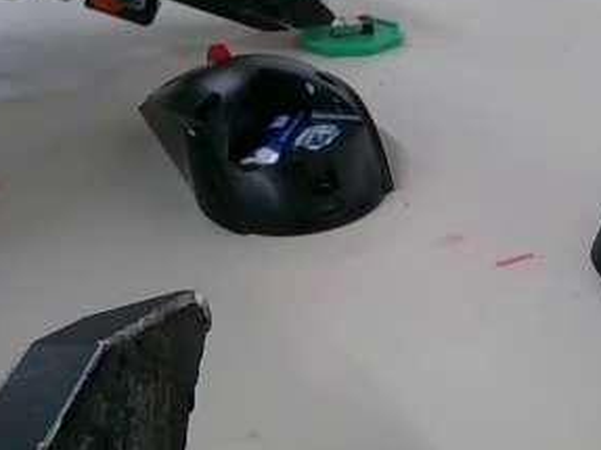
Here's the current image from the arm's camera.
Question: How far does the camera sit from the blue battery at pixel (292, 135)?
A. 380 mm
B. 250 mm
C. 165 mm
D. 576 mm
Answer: B.

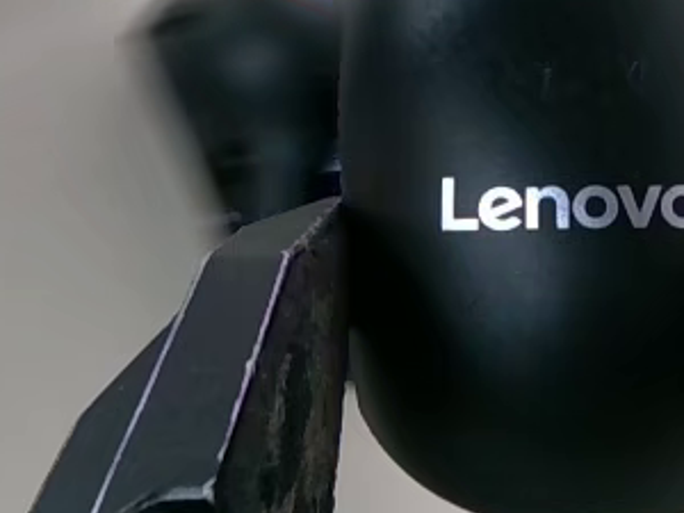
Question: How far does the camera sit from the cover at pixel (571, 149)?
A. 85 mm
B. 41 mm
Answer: A.

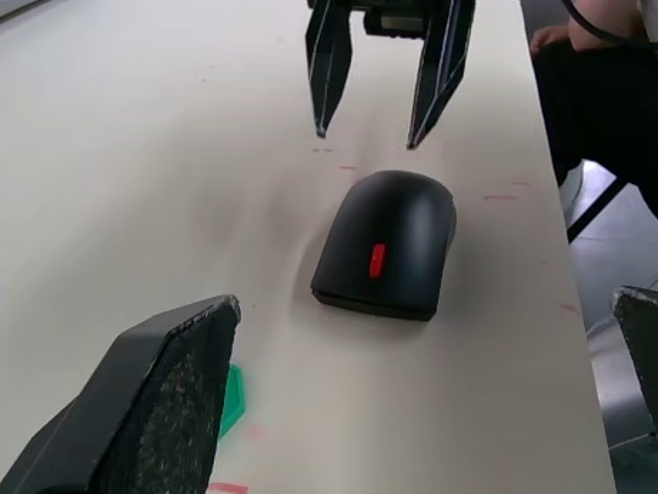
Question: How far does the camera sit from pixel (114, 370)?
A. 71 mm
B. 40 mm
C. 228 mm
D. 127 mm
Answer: A.

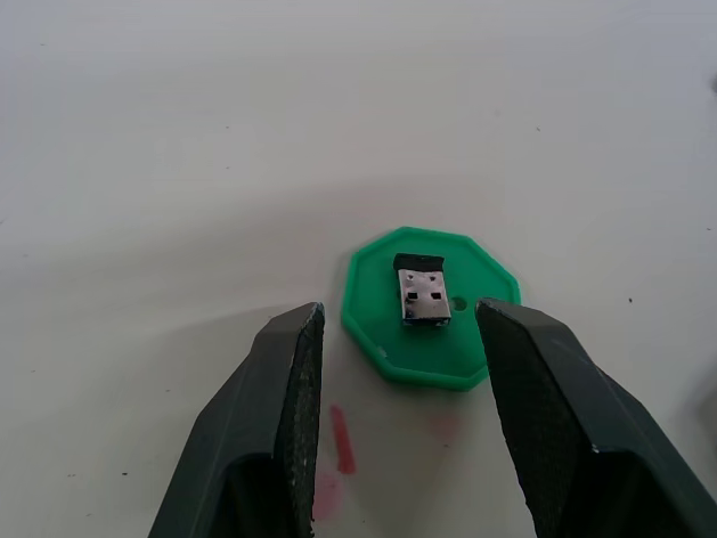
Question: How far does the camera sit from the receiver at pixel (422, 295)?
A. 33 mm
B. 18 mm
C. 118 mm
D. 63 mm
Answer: C.

